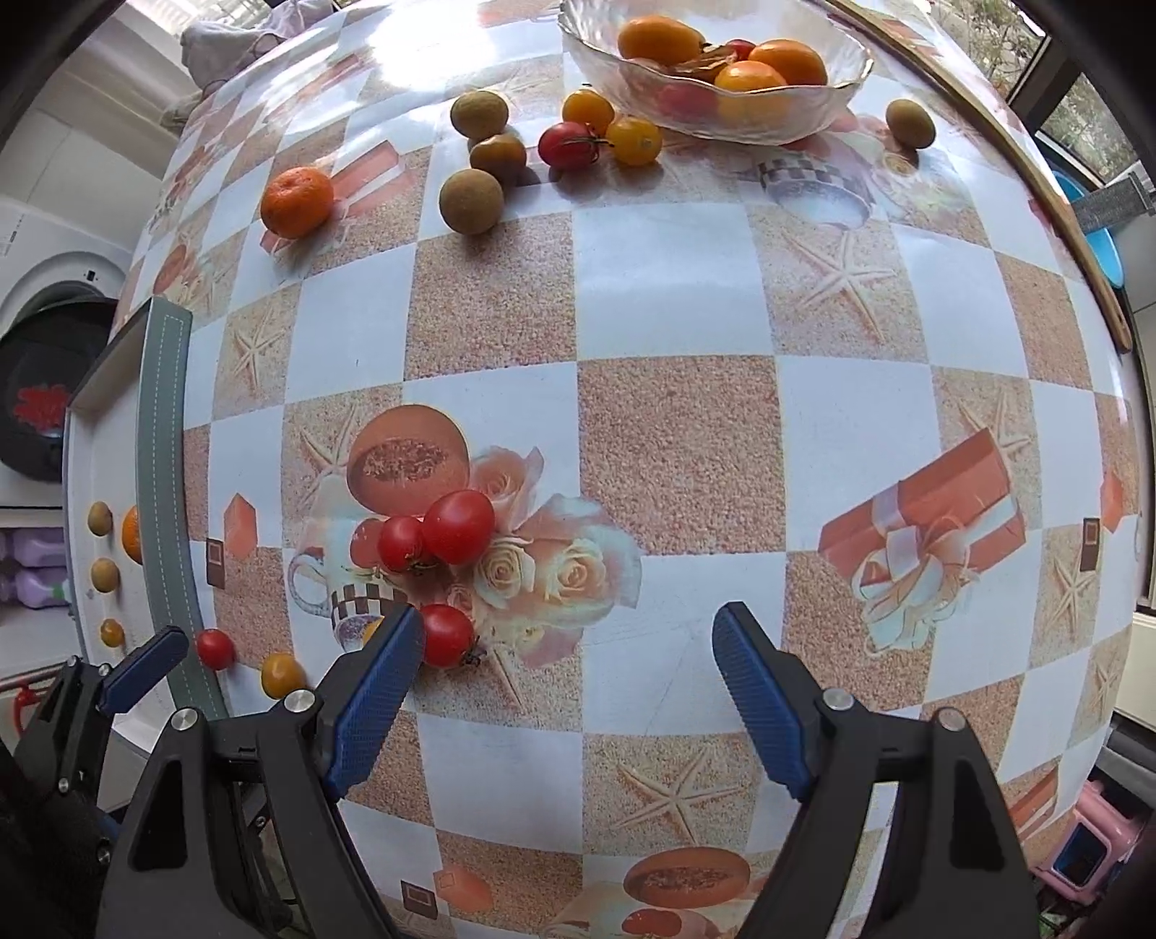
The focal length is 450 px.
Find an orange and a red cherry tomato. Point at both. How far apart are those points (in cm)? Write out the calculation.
Orange: pixel (298, 200), depth ≈ 14.3 cm
Red cherry tomato: pixel (459, 523), depth ≈ 13.0 cm
Offset in the image plane ≈ 16.9 cm
Depth offset = 14.3 − 13.0 = 1.3 cm
Straight-line distance = √(offset in the image plane² + depth offset²) = √(16.9² + 1.3²) = 16.9 cm
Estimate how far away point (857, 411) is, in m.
0.123
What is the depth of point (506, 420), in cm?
14.6
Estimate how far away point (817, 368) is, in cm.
12.6
